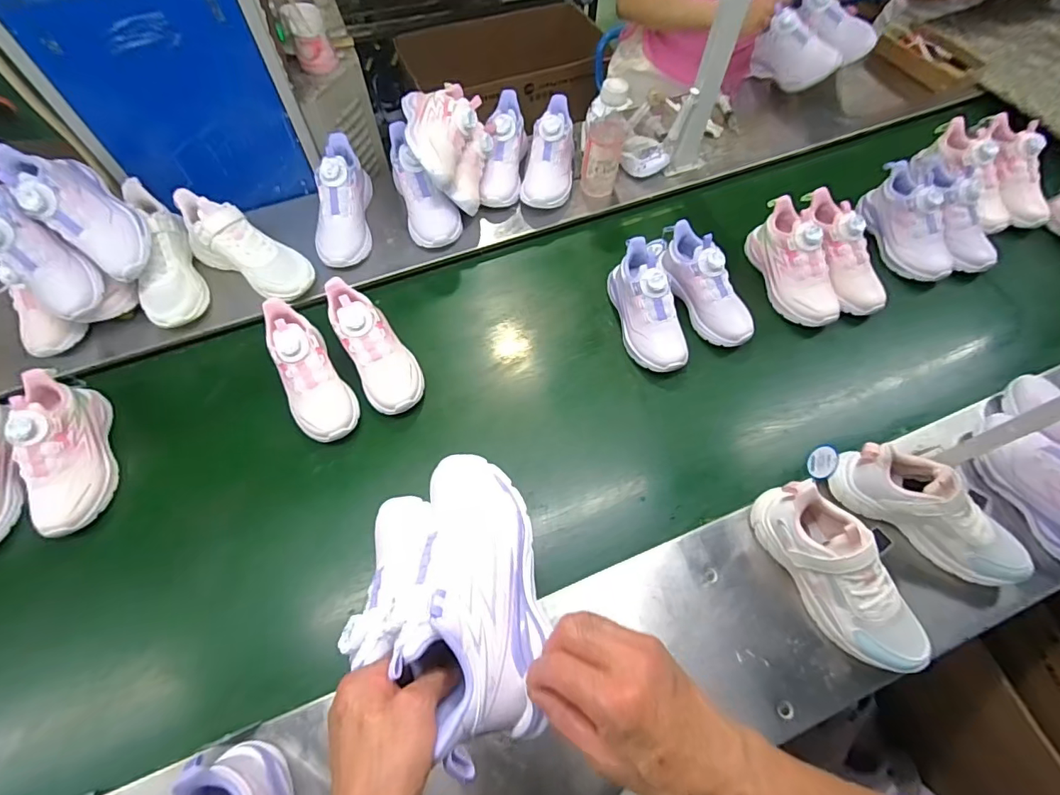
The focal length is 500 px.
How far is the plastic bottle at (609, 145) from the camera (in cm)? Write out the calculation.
Opposite edges: (618, 77), (589, 196)
Real size across the line of sight ~ 21.0 cm
Size in the image = sqrt((618 - 589)**2 + (196 - 77)**2) = 122 px
Distance from the camera = focal length * real size / size in the image = 500 * 21.0 / 122 = 86.1 cm
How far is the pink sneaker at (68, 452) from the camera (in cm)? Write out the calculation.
Opposite edges: (36, 368), (85, 527)
Real size across the line of sight ~ 22.0 cm
Size in the image = sqrt((85 - 36)**2 + (527 - 368)**2) = 166 px
Distance from the camera = focal length * real size / size in the image = 500 * 22.0 / 166 = 66.3 cm
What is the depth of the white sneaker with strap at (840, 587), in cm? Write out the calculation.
Opposite edges: (780, 487), (910, 673)
Real size across the line of sight ~ 26.2 cm
Size in the image = sqrt((910 - 780)**2 + (673 - 487)**2) = 227 px
Distance from the camera = focal length * real size / size in the image = 500 * 26.2 / 227 = 57.7 cm
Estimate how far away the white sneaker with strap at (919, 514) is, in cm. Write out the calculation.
Opposite edges: (840, 454), (1032, 575)
Real size across the line of sight ~ 27.5 cm
Size in the image = sqrt((1032 - 840)**2 + (575 - 454)**2) = 227 px
Distance from the camera = focal length * real size / size in the image = 500 * 27.5 / 227 = 60.6 cm
